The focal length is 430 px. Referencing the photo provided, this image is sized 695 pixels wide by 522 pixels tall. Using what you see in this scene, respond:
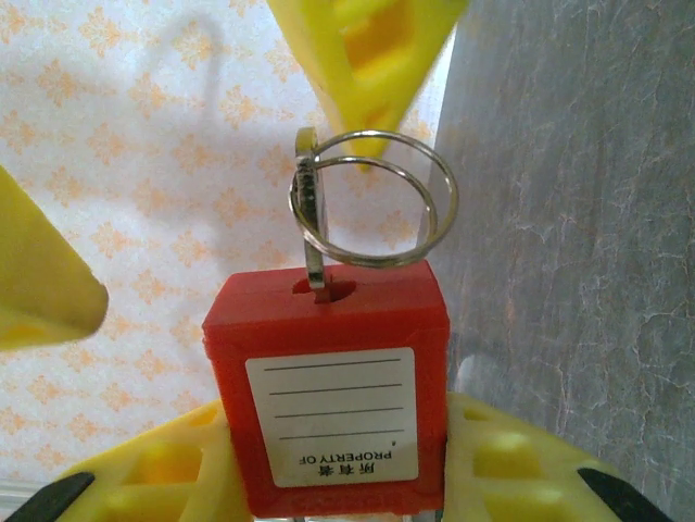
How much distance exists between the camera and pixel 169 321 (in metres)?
0.69

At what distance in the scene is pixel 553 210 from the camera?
26.7 cm

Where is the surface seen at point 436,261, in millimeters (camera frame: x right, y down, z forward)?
(115, -1, 525)

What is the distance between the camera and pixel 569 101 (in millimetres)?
261

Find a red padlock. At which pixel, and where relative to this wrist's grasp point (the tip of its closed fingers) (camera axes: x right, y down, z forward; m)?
(326,326), offset (-0.004, -0.025, -0.029)

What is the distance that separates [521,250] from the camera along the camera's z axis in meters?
0.30

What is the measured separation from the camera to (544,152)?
0.935ft

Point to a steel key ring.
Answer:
[375,208]

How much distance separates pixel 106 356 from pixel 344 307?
0.77m

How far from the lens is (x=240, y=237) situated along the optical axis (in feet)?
2.13

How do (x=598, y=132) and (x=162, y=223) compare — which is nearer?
(x=598, y=132)

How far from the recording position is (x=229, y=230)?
0.65 m

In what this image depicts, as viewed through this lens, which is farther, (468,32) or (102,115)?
(102,115)

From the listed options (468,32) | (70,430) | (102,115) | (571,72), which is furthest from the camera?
(70,430)

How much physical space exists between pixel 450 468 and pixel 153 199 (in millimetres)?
652

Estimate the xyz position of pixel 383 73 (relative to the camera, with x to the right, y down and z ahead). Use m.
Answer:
(0.007, -0.031, 0.071)

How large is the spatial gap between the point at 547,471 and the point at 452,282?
15.74 inches

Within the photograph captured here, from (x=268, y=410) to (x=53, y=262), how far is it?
5.5 centimetres

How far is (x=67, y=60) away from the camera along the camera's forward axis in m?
0.57
